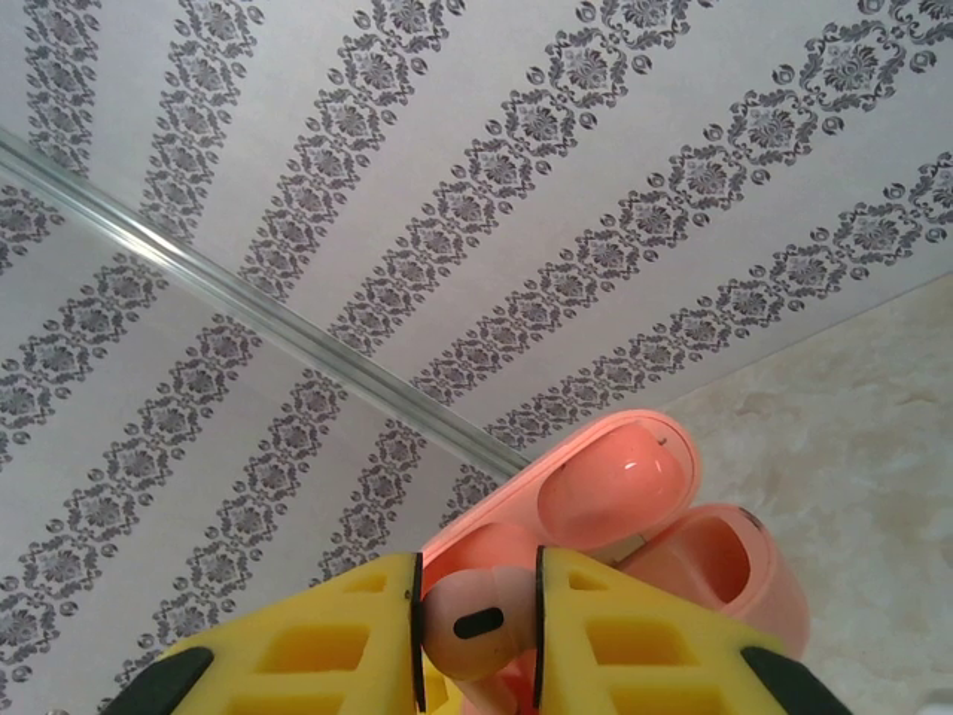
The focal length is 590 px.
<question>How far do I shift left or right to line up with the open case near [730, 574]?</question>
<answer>About 4.1 centimeters right.</answer>
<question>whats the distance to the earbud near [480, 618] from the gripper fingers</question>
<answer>1.2 centimeters, roughly.</answer>
